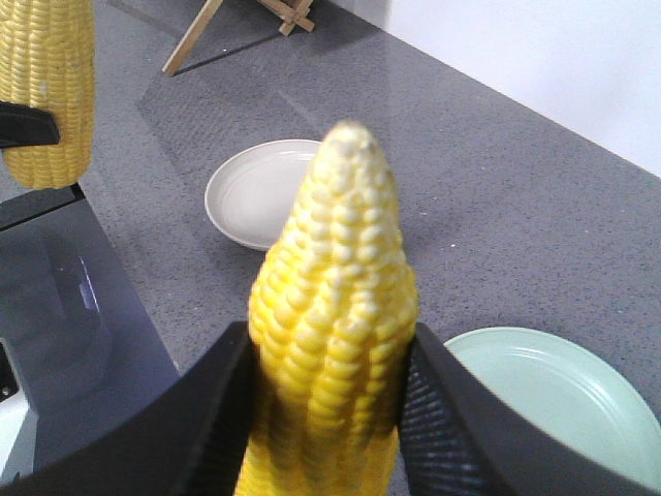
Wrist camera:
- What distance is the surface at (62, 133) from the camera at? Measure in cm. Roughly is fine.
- It's 29 cm away.
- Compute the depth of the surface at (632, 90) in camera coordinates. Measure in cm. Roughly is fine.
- I'd say 62 cm.
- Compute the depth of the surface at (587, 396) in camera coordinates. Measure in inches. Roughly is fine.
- Roughly 17 in from the viewpoint.
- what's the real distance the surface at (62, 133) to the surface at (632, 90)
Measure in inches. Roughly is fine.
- Around 25 in, point to point.
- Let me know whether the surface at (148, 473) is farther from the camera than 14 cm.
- no
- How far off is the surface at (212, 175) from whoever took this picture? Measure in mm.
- The surface at (212, 175) sits about 678 mm away.
